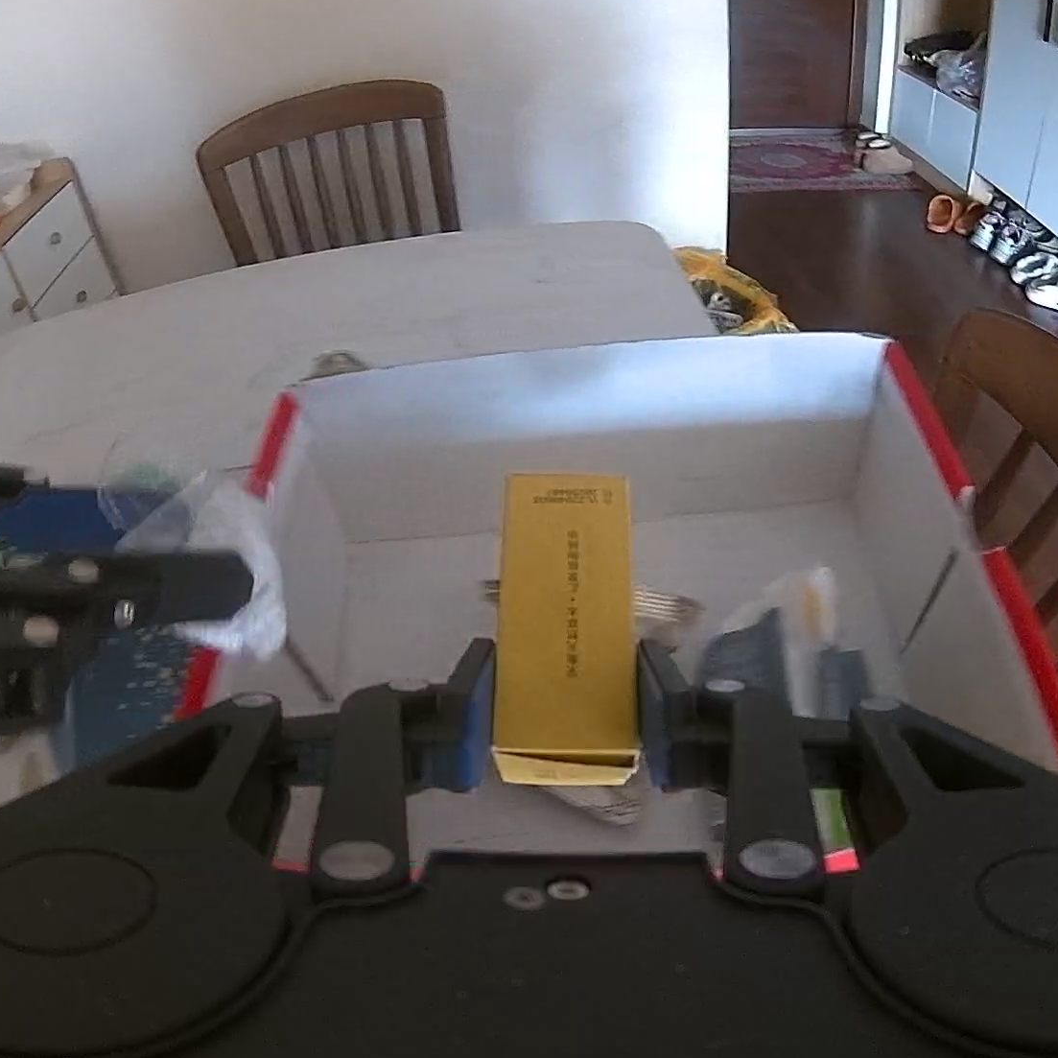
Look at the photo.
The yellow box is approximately 1.0in in width.
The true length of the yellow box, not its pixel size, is 2.6in.
